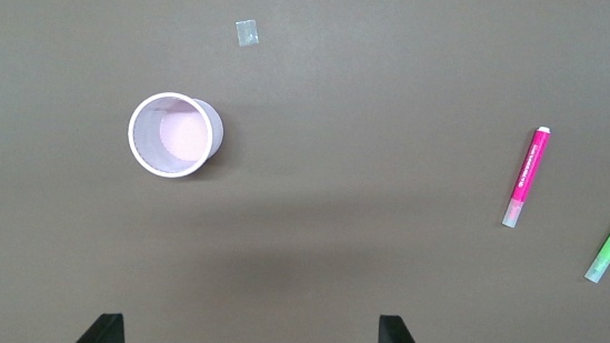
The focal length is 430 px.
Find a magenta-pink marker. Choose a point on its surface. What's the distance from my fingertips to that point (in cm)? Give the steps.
Where the fingertips would meet: at (253, 325), depth ~ 16.4 cm
Magenta-pink marker: at (535, 154), depth ~ 52.9 cm
Forward = object depth - fingertip depth = 52.9 - 16.4 = 36.5 cm
Right of the fingertips ~ 32.6 cm
Down from the fingertips ~ -7.2 cm
Distance = sqrt(forward**2 + right**2 + down**2) = sqrt(36.5**2 + 32.6**2 + (-7.2)**2) = 49.5 cm
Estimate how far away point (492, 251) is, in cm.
55.8
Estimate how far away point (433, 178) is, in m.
0.546
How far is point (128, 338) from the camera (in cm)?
58.8
